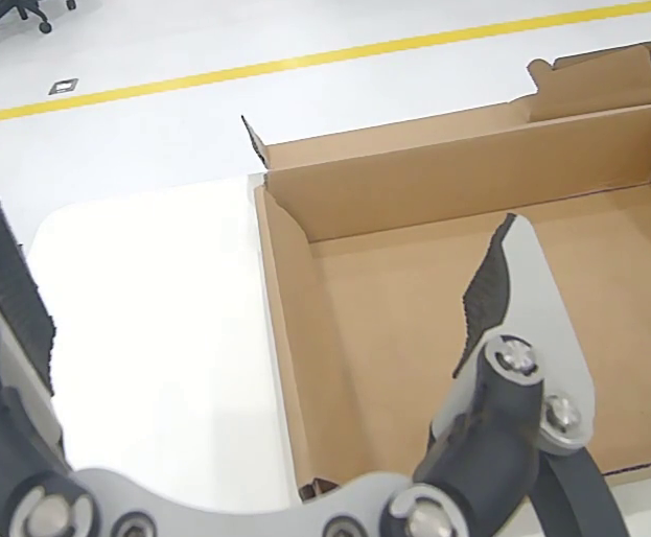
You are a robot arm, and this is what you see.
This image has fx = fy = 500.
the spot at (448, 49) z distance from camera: 199 centimetres
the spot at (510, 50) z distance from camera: 196 centimetres
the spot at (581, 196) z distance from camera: 43 centimetres
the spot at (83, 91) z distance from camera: 200 centimetres
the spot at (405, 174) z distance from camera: 40 centimetres
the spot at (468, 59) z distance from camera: 194 centimetres
